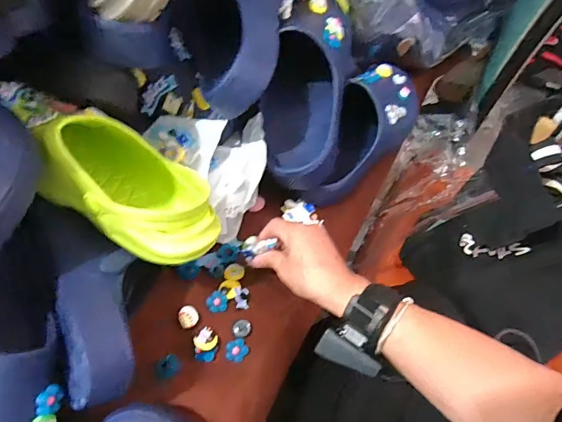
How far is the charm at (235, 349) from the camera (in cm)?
45.6
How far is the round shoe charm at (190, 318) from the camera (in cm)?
46.5
